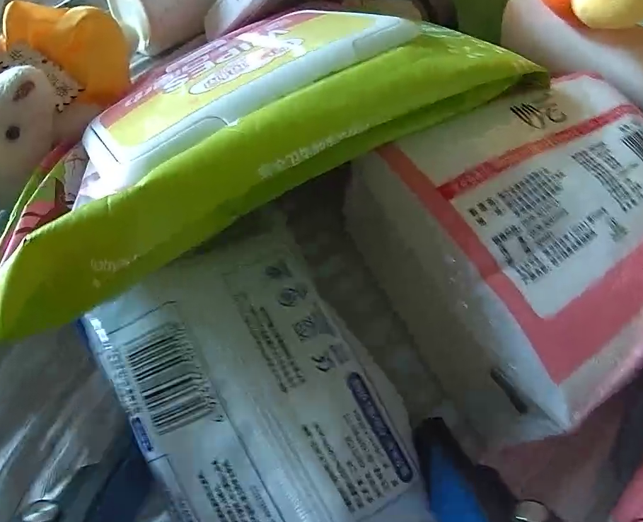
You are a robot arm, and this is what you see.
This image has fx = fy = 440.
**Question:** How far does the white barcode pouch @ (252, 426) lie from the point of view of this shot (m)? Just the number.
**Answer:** 0.099

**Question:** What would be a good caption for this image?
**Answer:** A cluttered close-up of plastic-wrapped packs with plush toys peeking in behind them.

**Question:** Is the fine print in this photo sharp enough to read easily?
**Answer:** No, it's too blurry.

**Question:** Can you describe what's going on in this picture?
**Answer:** Several packaged goods are piled closely together, including a bright green pack with a flip lid, a white pack with a barcode, and a pink-and-white pack. Soft-looking toys, one white with a dark eye and some yellow-orange, sit along the top edge.

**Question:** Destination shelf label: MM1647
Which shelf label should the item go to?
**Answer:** It should go to the shelf labelled MM1647.

